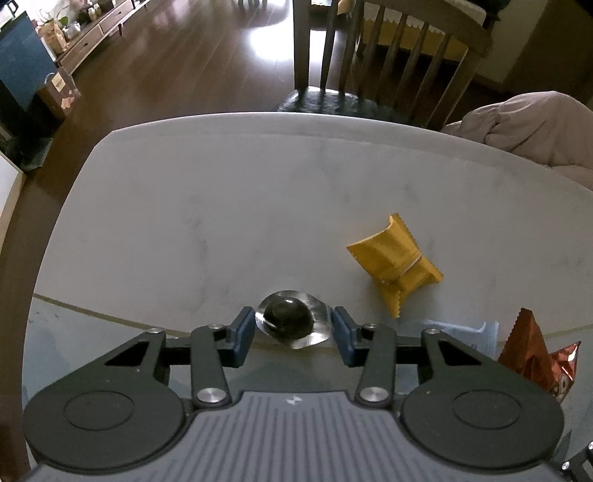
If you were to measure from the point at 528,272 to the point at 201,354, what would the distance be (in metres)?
0.253

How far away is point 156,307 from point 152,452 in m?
0.147

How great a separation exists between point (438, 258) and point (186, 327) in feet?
0.587

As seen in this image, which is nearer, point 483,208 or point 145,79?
point 483,208

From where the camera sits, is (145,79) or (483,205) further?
(145,79)

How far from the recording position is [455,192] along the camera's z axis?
0.199 metres

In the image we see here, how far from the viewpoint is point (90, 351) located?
155 mm

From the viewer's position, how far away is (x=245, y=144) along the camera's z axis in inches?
8.29

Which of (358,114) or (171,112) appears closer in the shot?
(358,114)

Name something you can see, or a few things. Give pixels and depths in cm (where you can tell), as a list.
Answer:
- brown chip bag (534, 356)
- wooden chair (389, 56)
- pale table (222, 208): 19.2 cm
- gold packet (395, 265): 15.6 cm
- pinkish cloth (537, 126)

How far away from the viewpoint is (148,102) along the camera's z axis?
1270 mm

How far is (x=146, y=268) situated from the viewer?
0.177 metres

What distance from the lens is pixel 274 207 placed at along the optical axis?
192 mm

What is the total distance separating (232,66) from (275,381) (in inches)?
67.25

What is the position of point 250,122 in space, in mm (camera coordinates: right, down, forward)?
(-36, -108, 219)

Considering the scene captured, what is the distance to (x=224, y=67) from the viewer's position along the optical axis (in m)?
1.361

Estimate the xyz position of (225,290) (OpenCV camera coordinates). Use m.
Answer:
(-0.043, 0.026, 0.173)

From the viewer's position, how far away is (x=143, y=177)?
0.202 m
